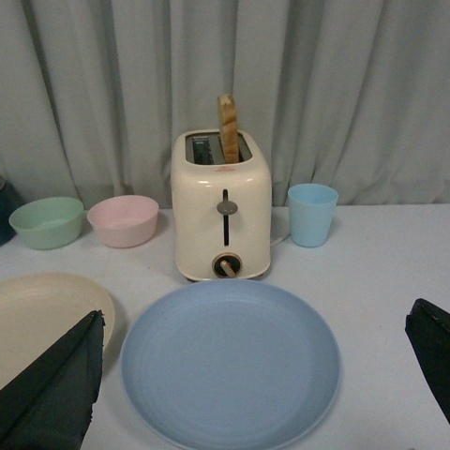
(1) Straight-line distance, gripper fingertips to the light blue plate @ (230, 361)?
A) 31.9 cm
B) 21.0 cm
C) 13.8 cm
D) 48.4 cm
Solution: A
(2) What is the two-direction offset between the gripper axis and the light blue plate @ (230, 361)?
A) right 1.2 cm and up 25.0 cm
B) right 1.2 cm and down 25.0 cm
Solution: B
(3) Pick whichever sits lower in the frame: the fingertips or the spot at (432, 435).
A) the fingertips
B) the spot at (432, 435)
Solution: B
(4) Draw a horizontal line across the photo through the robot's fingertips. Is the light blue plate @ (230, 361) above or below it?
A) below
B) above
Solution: A
